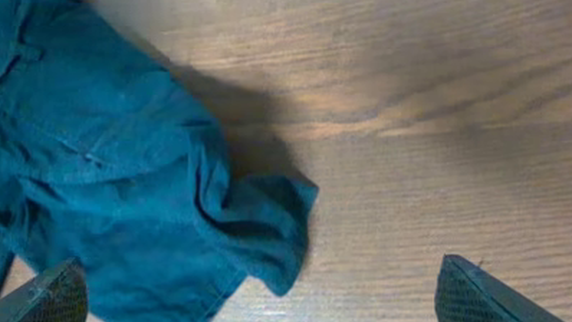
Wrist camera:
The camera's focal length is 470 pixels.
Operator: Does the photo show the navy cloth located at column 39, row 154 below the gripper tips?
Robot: no
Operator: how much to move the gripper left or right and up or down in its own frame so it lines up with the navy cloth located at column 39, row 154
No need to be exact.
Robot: left by 19 centimetres; down by 11 centimetres
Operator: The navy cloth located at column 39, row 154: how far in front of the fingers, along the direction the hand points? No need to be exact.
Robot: ~27 centimetres
